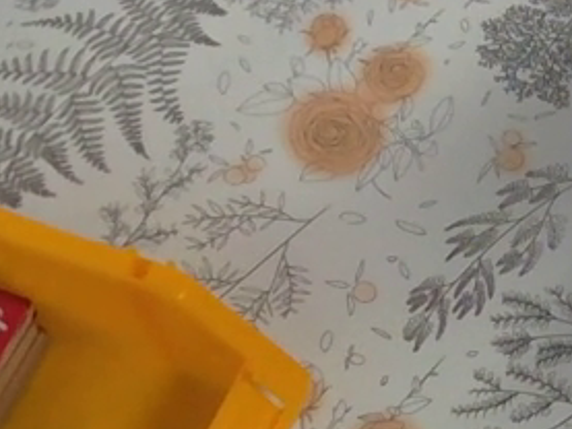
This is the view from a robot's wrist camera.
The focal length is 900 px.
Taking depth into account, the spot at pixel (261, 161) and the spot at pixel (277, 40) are 67 mm apart.
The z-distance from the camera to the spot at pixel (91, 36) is 431 mm.
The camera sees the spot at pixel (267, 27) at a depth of 427 mm.
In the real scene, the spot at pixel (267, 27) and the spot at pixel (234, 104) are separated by 46 mm, point to point.
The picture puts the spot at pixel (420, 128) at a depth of 394 mm.
